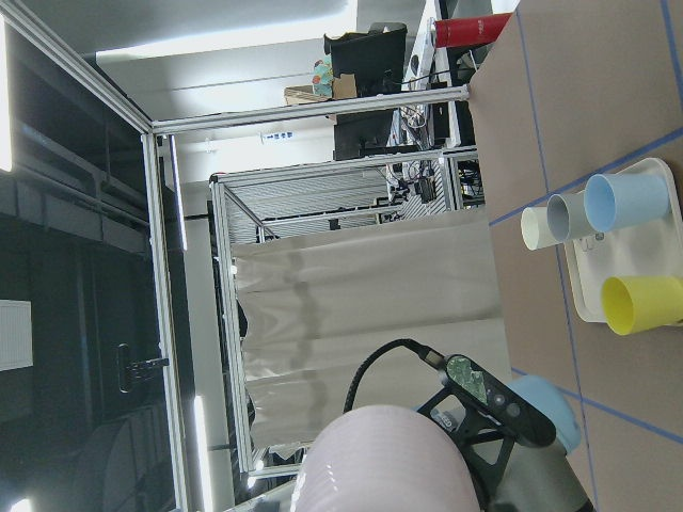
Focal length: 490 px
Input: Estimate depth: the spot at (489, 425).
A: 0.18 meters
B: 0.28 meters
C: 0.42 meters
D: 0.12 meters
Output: C
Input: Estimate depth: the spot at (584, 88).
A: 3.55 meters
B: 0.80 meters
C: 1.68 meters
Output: B
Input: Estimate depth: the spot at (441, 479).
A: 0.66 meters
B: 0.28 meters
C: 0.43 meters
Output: B
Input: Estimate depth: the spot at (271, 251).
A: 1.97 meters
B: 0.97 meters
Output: A
